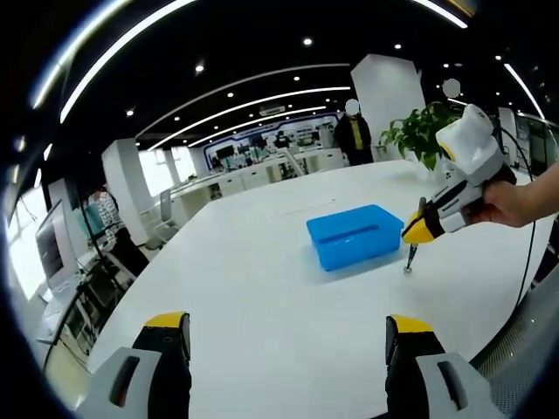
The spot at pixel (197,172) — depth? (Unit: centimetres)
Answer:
It's about 502.4 centimeters away.
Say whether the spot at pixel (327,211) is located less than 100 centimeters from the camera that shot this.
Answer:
Yes.
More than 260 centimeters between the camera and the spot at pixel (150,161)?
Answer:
Yes.
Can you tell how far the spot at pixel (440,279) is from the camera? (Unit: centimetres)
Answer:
It's roughly 21.0 centimeters from the lens.
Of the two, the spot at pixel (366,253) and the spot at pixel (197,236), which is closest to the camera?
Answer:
The spot at pixel (366,253).
